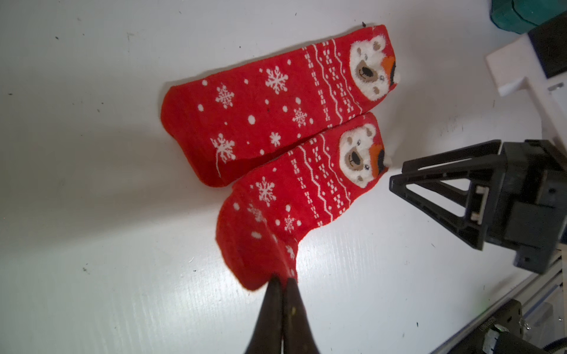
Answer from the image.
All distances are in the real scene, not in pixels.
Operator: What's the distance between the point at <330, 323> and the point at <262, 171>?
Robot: About 7.0 inches.
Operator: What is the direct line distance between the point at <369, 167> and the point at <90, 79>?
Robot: About 9.8 inches.
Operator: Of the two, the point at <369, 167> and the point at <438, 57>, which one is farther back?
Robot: The point at <438, 57>.
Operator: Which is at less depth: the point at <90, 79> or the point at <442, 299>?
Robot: The point at <90, 79>.
